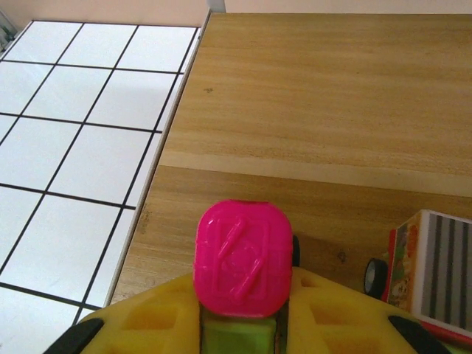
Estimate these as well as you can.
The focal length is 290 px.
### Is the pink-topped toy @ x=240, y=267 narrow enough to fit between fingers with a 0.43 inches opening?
No

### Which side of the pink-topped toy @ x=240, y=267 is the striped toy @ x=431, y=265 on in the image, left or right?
Right

